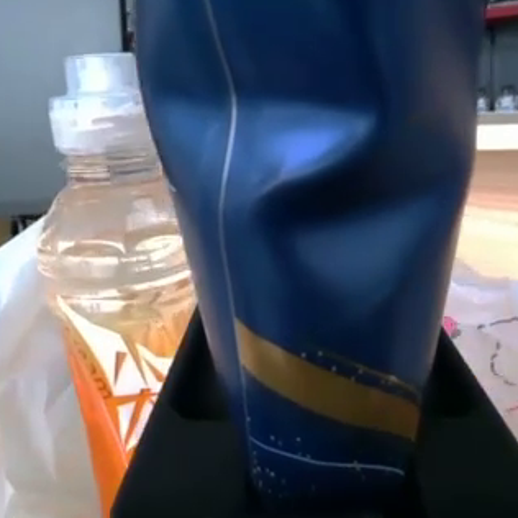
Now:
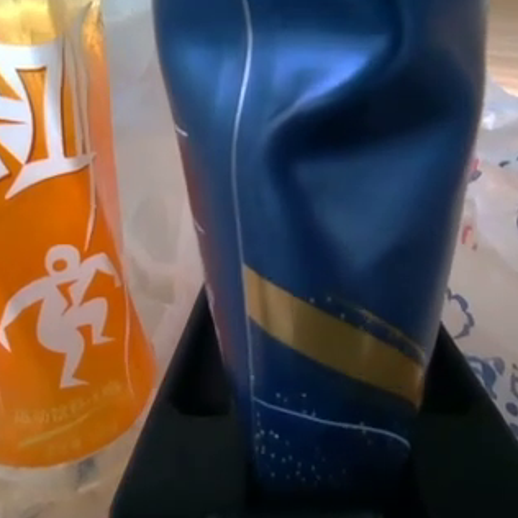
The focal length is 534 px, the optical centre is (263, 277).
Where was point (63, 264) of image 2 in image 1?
hidden
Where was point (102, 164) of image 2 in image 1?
hidden
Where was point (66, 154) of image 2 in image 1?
hidden
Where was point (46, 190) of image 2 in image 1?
hidden
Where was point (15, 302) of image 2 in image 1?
hidden
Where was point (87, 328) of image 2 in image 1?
hidden
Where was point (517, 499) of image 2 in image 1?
on the gripper
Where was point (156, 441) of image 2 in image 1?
on the gripper
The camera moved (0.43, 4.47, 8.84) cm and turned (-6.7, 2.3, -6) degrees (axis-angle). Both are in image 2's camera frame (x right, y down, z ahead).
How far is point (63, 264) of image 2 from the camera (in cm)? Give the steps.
Same point in image 1: hidden, so can't triangulate
Estimated depth ≈ 13.3 cm
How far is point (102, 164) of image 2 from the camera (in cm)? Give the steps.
Same point in image 1: hidden, so can't triangulate
Estimated depth ≈ 13.7 cm
